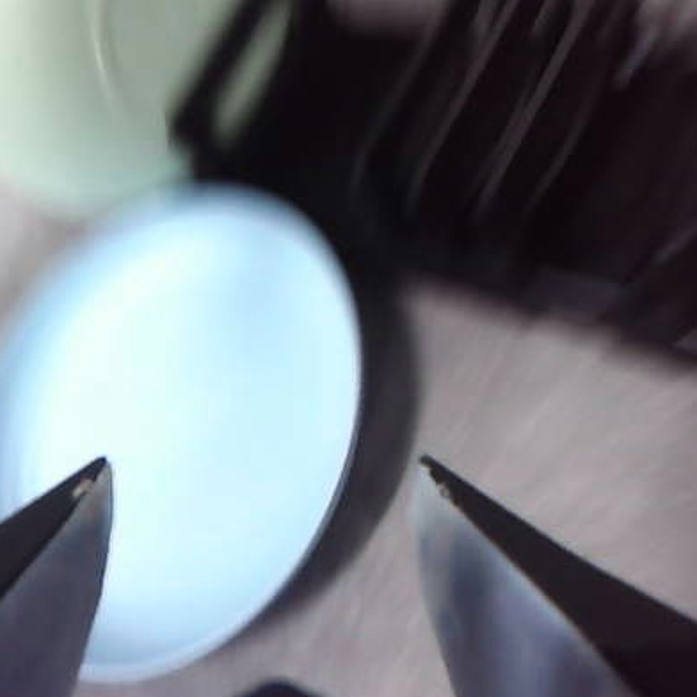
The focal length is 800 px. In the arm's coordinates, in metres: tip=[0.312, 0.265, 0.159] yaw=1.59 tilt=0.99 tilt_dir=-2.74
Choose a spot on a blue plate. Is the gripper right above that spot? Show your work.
Blue plate: at (185, 351)
Going straight down, the gripper lands at: (499, 620)
Offset right in the picture ≈ -0.123 m
Offset up in the picture ≈ 0.122 m
Picture right, in the arm's axes = (cos(yaw), sin(yaw)) = (cos(1.59), sin(1.59)) = (-0.019, 1.000)
Picture up, in the arm's axes = (-sin(yaw), cos(yaw)) = (-1.000, -0.019)
Move = offset right × picture right + offset up × picture up = -0.123 × (-0.019, 1.000) + 0.122 × (-1.000, -0.019) = (-0.120, -0.125) m
Goal = tip + move = (0.312, 0.265) + (-0.120, -0.125) = (0.192, 0.140) m
Distance to move = √((-0.120)² + (-0.125)²) = 0.173 m
Lined up (within 0.02 m)? 0.173 ≥ 0.02, so no
